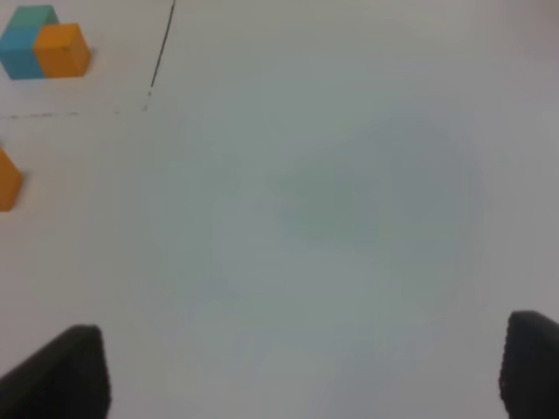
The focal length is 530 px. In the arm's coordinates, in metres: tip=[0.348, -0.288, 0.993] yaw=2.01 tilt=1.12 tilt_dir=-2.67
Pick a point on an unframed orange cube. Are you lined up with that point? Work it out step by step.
Unframed orange cube: at (7, 179)
Going straight down, the gripper lands: below the image
Gap right in the image ≈ -0.236 m
Gap up in the image ≈ 0.265 m
Image right, in the arm's axes = (cos(yaw), sin(yaw)) = (cos(2.01), sin(2.01)) = (-0.425, 0.905)
Image up, in the arm's axes = (-sin(yaw), cos(yaw)) = (-0.905, -0.425)
Move = gap right × image right + gap up × image up = -0.236 × (-0.425, 0.905) + 0.265 × (-0.905, -0.425) = (-0.140, -0.326) m
New position = tip + move = (0.348, -0.288) + (-0.140, -0.326) = (0.208, -0.614) m
Distance to move = √((-0.140)² + (-0.326)²) = 0.355 m
Lined up (within 0.02 m)? 0.355 ≥ 0.02, so no
